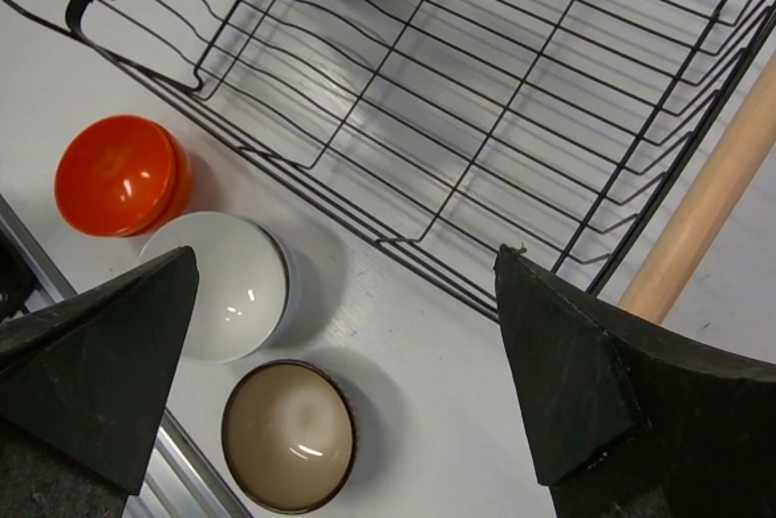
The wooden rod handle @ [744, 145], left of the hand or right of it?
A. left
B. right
B.

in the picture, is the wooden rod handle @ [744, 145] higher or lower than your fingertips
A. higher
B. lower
A.

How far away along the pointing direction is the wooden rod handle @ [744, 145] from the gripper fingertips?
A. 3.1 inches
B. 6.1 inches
A.

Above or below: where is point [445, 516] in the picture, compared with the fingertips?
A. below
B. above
A.

